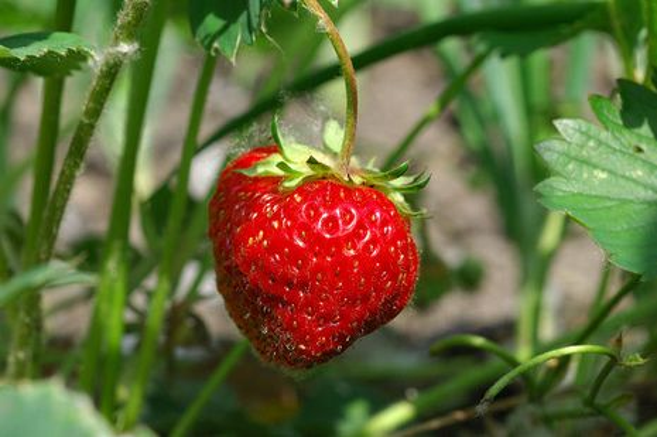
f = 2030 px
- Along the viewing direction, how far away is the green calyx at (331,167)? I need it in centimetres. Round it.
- 32 centimetres
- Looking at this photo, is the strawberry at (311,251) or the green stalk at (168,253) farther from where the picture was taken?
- the green stalk
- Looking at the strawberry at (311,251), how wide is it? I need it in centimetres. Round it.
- 3 centimetres
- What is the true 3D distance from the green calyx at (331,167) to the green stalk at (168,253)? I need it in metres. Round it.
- 0.05 metres
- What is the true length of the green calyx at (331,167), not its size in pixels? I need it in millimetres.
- 29 millimetres
